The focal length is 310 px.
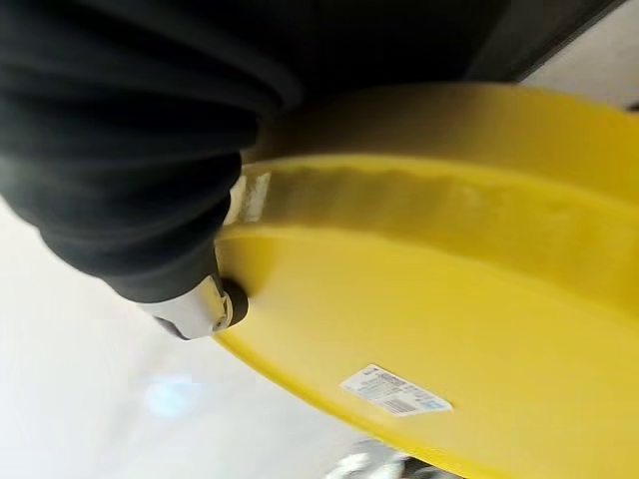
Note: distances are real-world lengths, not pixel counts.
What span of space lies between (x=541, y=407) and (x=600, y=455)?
3.9 centimetres

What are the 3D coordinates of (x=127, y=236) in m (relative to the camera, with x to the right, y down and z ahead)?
(-0.031, -0.003, 0.055)

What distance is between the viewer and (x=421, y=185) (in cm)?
5.7

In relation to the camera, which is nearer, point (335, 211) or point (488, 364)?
point (335, 211)

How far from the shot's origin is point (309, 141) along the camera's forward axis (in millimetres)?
71

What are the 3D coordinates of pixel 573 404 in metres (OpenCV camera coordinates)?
(0.097, 0.054, 0.113)

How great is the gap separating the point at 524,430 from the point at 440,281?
0.105 m

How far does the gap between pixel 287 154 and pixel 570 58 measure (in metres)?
0.109

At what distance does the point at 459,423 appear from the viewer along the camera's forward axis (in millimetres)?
159

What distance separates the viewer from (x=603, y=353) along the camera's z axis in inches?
3.39

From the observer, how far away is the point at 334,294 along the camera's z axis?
0.370 ft

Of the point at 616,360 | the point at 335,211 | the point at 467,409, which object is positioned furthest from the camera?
the point at 467,409

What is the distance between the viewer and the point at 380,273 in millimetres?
93

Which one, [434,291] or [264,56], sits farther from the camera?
[434,291]

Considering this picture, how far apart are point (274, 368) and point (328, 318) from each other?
8.6 centimetres

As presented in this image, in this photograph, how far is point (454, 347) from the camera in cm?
11.1

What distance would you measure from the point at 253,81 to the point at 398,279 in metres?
0.065

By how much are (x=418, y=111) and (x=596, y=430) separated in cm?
14.1

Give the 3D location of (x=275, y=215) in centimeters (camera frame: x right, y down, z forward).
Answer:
(-0.7, -0.9, 7.3)

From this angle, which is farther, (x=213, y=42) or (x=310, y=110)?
(x=310, y=110)

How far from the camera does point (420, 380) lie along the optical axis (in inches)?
5.58

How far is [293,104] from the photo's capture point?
0.070m

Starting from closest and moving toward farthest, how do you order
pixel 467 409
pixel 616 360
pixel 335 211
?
pixel 335 211
pixel 616 360
pixel 467 409
